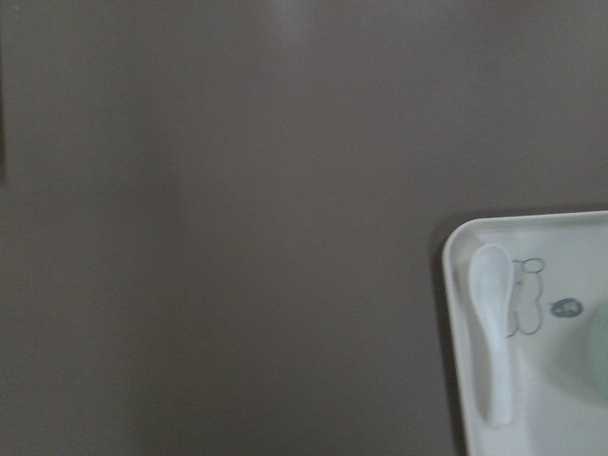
The surface at (571, 409) — depth?
(A) 214 mm
(B) 362 mm
(C) 611 mm
(B)
Range to the surface at (483, 359)?
(A) 764 mm
(B) 353 mm
(C) 163 mm
(D) 1655 mm
(B)
How far from the camera would you say the surface at (204, 319) is?
(A) 103 mm
(B) 351 mm
(C) 648 mm
(D) 191 mm
(B)
what is distance of the surface at (427, 419) to the camera
(A) 355 mm
(B) 764 mm
(C) 1646 mm
(A)
What distance separates the surface at (301, 117) from the camera?
(A) 370 mm
(B) 178 mm
(C) 41 mm
(D) 86 mm
(A)
How far into the scene is the surface at (290, 300), counting from the camera?
(A) 661 mm
(B) 1224 mm
(C) 357 mm
(C)
